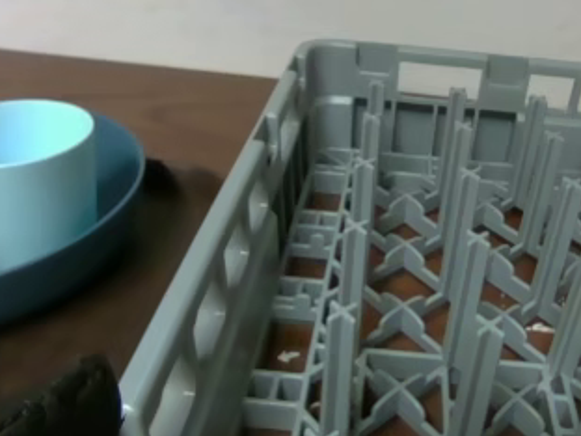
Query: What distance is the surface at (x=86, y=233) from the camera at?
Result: Around 12.9 in
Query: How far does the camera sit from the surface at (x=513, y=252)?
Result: Around 14.9 in
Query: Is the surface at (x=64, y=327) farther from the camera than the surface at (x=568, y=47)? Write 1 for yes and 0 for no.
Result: 0
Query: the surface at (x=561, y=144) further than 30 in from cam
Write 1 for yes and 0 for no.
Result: 0
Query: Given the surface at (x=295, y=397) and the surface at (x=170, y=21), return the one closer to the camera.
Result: The surface at (x=295, y=397)
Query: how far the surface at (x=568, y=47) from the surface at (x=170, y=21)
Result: Around 15.2 in
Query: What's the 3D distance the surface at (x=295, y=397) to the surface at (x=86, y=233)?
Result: Around 5.3 in
